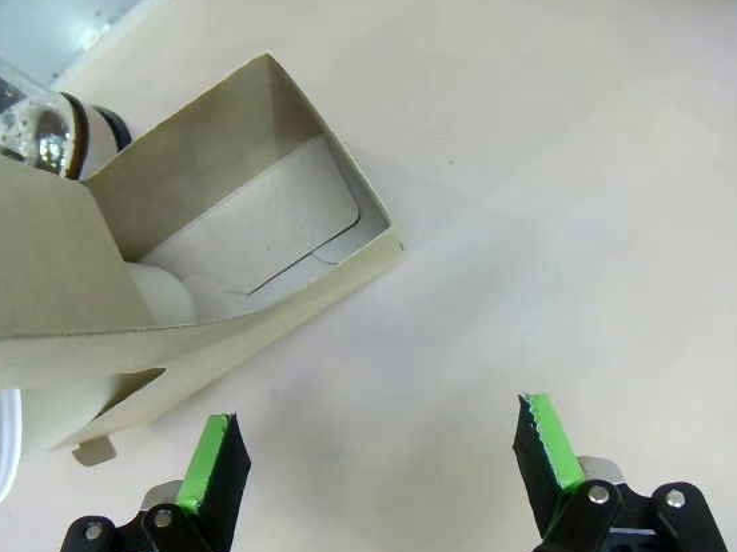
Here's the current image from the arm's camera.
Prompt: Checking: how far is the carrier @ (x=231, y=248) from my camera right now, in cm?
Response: 25.7 centimeters

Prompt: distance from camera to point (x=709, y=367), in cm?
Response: 21.7 centimeters

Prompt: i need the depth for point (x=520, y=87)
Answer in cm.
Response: 24.8 centimeters

